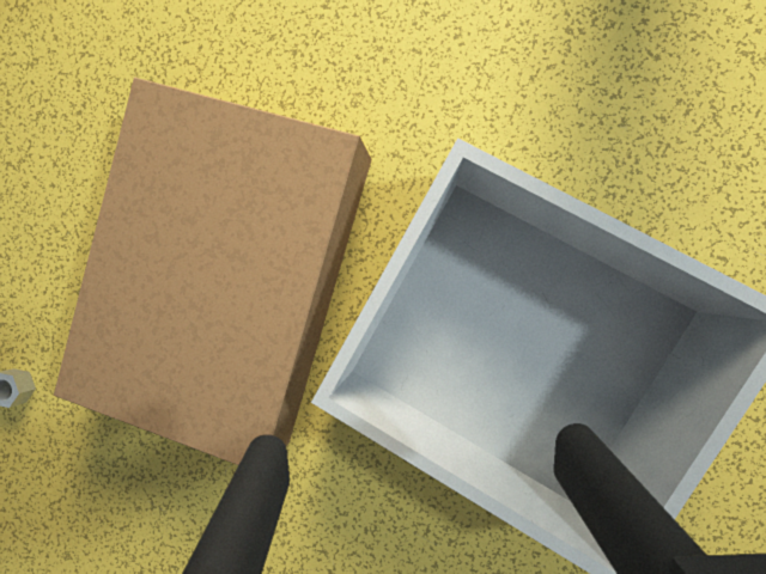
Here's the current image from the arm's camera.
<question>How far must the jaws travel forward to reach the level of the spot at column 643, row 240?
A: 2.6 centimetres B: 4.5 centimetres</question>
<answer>B: 4.5 centimetres</answer>
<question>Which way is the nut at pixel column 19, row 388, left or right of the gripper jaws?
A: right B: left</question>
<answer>B: left</answer>
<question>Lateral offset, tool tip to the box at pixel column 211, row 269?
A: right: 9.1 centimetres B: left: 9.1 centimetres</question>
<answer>B: left: 9.1 centimetres</answer>
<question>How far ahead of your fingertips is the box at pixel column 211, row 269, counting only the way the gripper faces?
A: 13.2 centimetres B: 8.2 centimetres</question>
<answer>B: 8.2 centimetres</answer>
